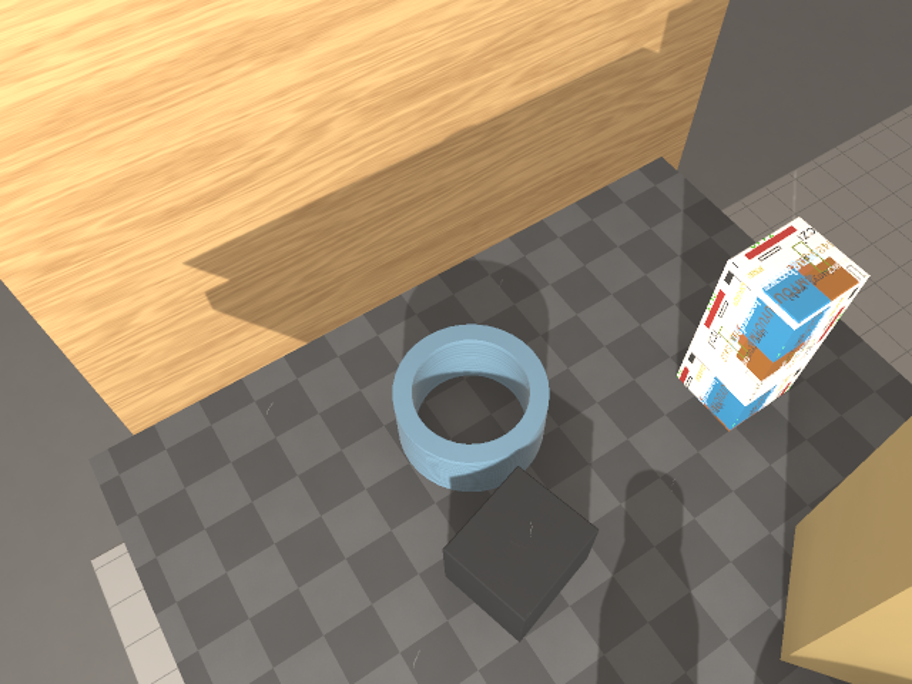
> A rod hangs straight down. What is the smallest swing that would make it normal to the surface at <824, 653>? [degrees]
~90°
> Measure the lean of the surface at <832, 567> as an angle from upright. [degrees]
~0°
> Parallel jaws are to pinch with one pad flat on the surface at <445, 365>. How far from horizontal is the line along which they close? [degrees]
~0°
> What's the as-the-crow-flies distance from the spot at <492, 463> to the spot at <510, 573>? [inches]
~2.9 inches
